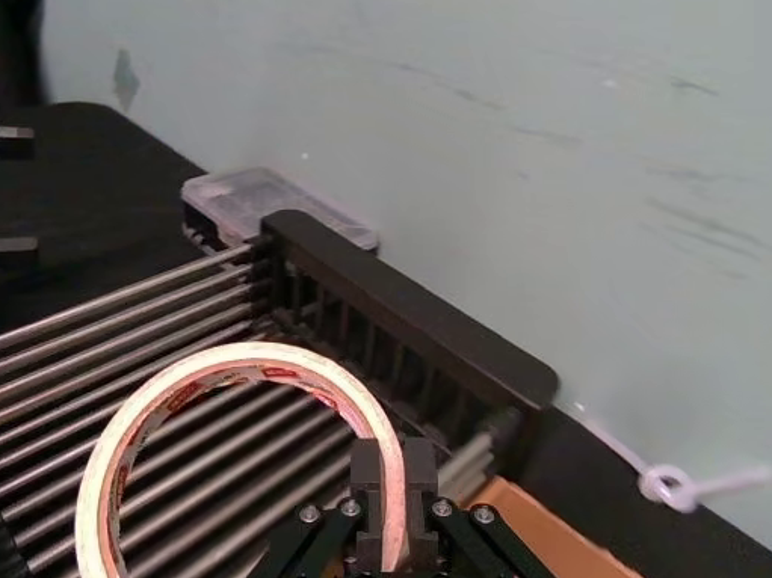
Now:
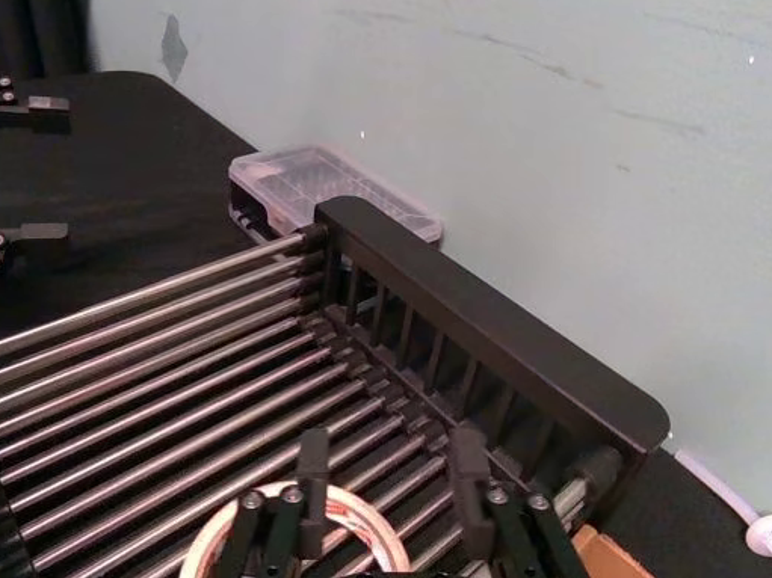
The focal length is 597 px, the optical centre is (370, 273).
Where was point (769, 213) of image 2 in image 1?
[637, 208]
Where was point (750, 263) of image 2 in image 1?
[627, 251]
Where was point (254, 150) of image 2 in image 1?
[205, 172]
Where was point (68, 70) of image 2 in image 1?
[21, 101]
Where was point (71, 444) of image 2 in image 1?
[46, 438]
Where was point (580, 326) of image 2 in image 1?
[501, 316]
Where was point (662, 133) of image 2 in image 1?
[551, 145]
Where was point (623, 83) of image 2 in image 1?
[518, 104]
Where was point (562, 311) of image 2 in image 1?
[485, 304]
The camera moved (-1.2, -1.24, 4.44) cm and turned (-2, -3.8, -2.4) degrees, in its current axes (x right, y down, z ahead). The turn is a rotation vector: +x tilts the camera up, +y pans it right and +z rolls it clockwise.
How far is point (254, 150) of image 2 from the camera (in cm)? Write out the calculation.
Same point in image 1: (205, 172)
Lens distortion: small
Without the rotation = (205, 172) rotated by (2, 3.8, 2.4) degrees = (251, 146)
Disparity in y = 146 − 150 = -4 px, too small to triangulate
Depth by eye ≈ 60.6 cm
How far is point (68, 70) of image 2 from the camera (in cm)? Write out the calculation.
Same point in image 1: (21, 101)
Lens distortion: small
Without the rotation = (21, 101) rotated by (2, 3.8, 2.4) degrees = (76, 71)
Disparity in x = 76 − 68 = 8 px, too small to triangulate
Depth by eye ≈ 89.0 cm
